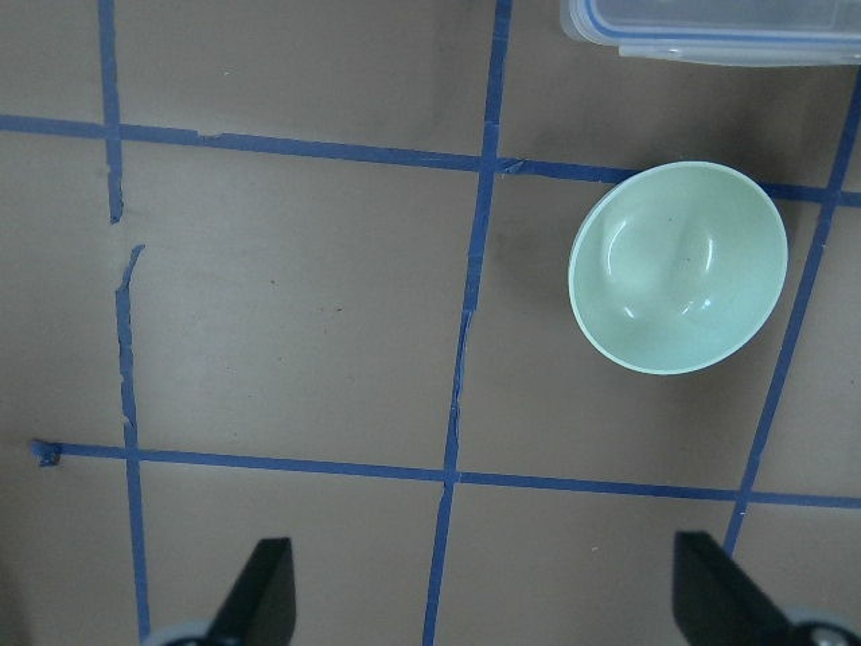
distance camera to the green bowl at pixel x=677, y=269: 43.6 centimetres.
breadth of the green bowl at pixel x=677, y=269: 13.5 centimetres.
